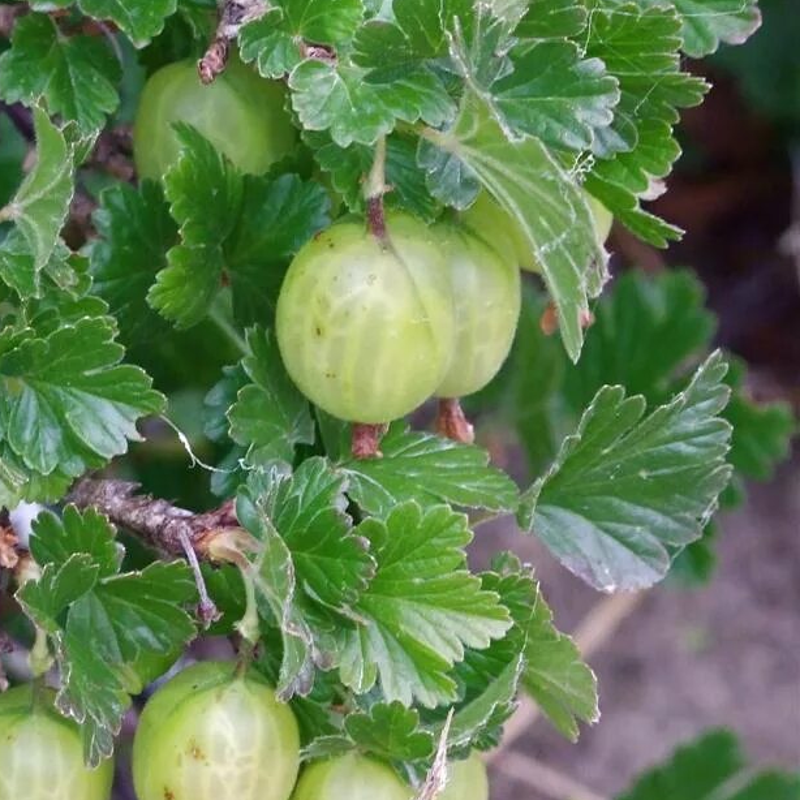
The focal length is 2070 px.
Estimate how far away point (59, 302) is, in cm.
20.1
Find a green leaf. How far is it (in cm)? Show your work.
Position in the image: (536, 209)
Opposite edges: (468, 97), (580, 347)
Span in pixels = √((580 − 468)² + (347 − 97)²) = 274 px
Physical span ≈ 2.5 cm
Depth = focal length × physical span ÷ span in pixels = 2070 × 2.5 ÷ 274 = 18.9 cm
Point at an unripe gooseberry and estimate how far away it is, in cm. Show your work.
Position in the image: (366, 318)
Opposite edges: (351, 420), (390, 211)
Span in pixels = √((390 − 351)² + (420 − 211)²) = 213 px
Physical span ≈ 2.0 cm
Depth = focal length × physical span ÷ span in pixels = 2070 × 2.0 ÷ 213 = 19.4 cm
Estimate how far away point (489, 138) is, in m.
0.186
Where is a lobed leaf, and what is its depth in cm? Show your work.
Position in the image: (633, 482)
Opposite edges: (563, 563), (725, 365)
Span in pixels = √((725 − 563)² + (563 − 365)²) = 256 px
Physical span ≈ 2.7 cm
Depth = focal length × physical span ÷ span in pixels = 2070 × 2.7 ÷ 256 = 21.8 cm
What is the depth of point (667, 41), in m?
0.197
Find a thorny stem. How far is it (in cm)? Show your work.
Position in the image: (160, 519)
Opposite edges: (71, 490), (248, 541)
Span in pixels = √((248 − 71)² + (541 − 490)²) = 184 px
Physical span ≈ 1.8 cm
Depth = focal length × physical span ÷ span in pixels = 2070 × 1.8 ÷ 184 = 20.2 cm
